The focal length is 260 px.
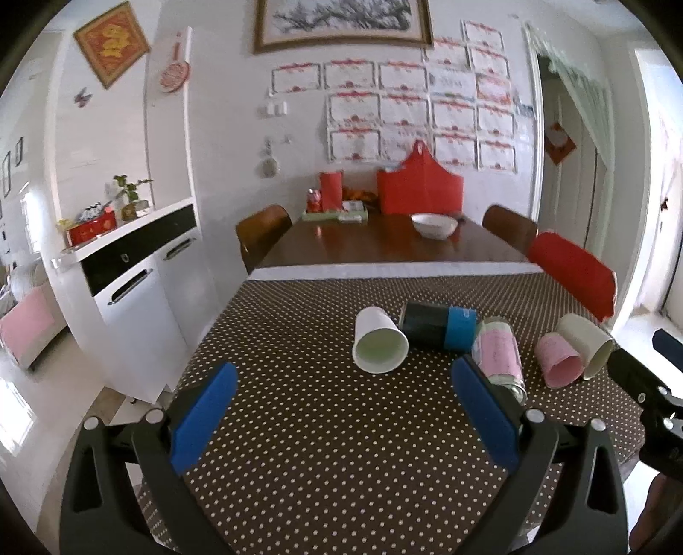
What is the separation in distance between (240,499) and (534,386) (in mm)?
401

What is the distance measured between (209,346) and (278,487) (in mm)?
276

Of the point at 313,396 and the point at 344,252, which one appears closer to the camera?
the point at 313,396

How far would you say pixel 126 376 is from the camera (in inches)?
34.44

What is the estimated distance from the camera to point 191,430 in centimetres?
6.9

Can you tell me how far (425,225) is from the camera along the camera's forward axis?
0.847 meters

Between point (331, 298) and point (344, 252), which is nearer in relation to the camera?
point (331, 298)

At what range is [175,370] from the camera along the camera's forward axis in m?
1.179

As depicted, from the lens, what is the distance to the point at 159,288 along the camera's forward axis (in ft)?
3.544

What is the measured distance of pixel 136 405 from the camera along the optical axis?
39.27 inches

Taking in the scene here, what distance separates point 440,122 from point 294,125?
78.6 cm

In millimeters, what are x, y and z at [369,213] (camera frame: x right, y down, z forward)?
(128, -345, 1229)

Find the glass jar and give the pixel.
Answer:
[499, 354]

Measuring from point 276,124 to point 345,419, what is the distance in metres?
1.413

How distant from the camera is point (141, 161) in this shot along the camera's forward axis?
1154mm

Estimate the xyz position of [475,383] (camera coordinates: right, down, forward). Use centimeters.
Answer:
(5.2, 3.9, 8.9)

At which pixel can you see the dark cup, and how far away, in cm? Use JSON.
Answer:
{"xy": [435, 324], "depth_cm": 35.7}

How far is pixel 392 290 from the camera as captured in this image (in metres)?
0.556

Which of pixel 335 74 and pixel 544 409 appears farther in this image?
pixel 335 74
